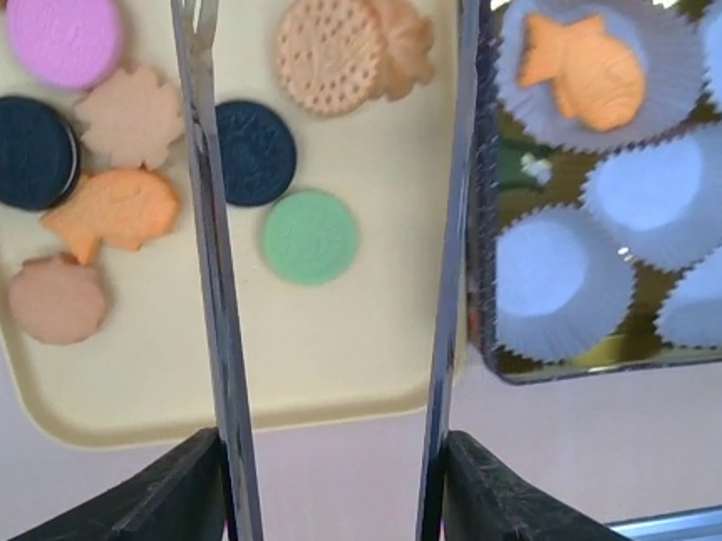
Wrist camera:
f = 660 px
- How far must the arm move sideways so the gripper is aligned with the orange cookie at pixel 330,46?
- 0.5 cm left.
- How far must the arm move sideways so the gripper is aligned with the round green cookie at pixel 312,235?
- 1.6 cm left.
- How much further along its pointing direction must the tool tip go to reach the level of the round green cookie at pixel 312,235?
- Approximately 15.8 cm.
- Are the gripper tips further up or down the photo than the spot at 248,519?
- Up.
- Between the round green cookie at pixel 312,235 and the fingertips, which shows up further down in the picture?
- The fingertips.
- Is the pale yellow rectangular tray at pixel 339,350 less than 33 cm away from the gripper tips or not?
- Yes.
